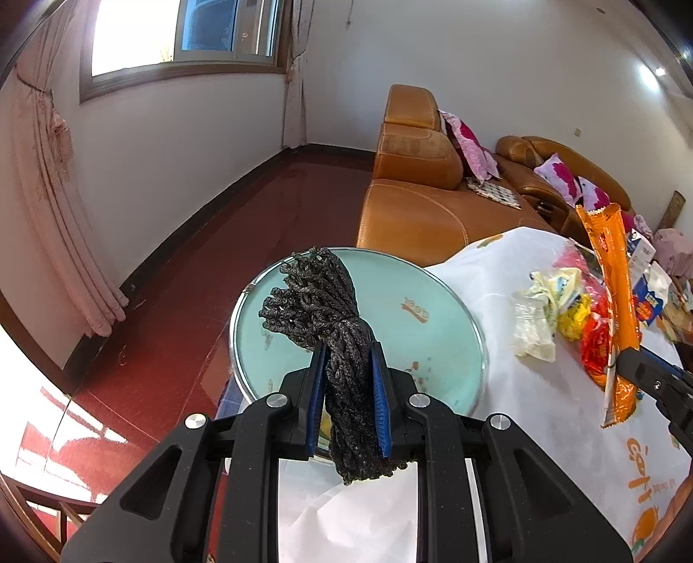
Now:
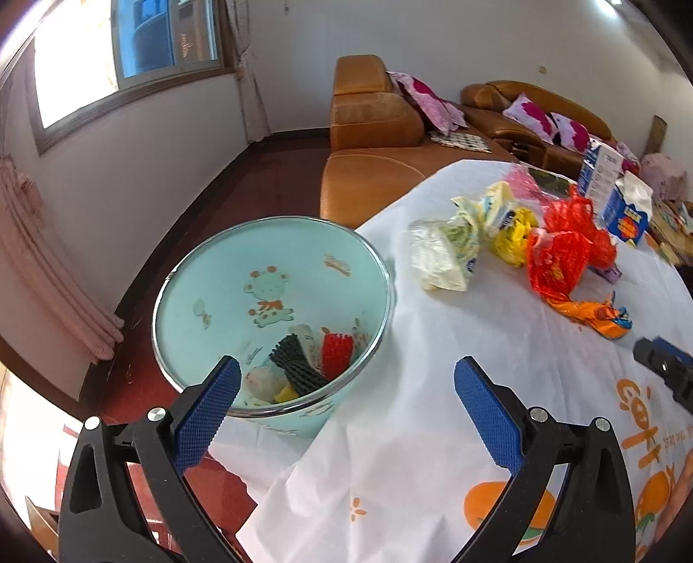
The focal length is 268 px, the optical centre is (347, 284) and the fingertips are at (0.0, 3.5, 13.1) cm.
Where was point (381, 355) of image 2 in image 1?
[481, 405]
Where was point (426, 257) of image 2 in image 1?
[530, 330]
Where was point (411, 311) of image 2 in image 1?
[505, 371]
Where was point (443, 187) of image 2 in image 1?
[513, 253]
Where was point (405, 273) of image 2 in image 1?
[497, 337]
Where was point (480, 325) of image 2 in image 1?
[551, 390]
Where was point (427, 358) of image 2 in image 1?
[518, 415]
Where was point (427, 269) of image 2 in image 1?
[529, 340]
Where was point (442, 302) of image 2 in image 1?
[528, 367]
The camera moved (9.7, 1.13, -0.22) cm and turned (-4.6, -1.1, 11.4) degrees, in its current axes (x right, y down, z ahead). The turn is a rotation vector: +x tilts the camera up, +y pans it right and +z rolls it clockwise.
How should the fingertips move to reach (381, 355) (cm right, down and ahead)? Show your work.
Same point in image 1: (481, 405)
Lens distortion: too large to triangulate
Depth by eye ~ 18.5 cm
Right of the camera ~ 2.5 cm
Down from the camera ~ 5.0 cm
From the fingertips = (right, down, depth) - fingertips = (2.5, 5.0, 18.5) - (0.0, 3.5, 13.1) = (2.5, 1.5, 5.4) cm
If I closed now, would that point be between the fingertips? no
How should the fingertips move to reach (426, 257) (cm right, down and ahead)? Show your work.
Same point in image 1: (530, 330)
Lens distortion: too large to triangulate
Depth by eye ~ 17.2 cm
Right of the camera ~ 5.3 cm
Down from the camera ~ -1.8 cm
From the fingertips = (right, down, depth) - fingertips = (5.3, -1.8, 17.2) - (0.0, 3.5, 13.1) = (5.3, -5.3, 4.1) cm
If I closed now, would that point be between the fingertips? no
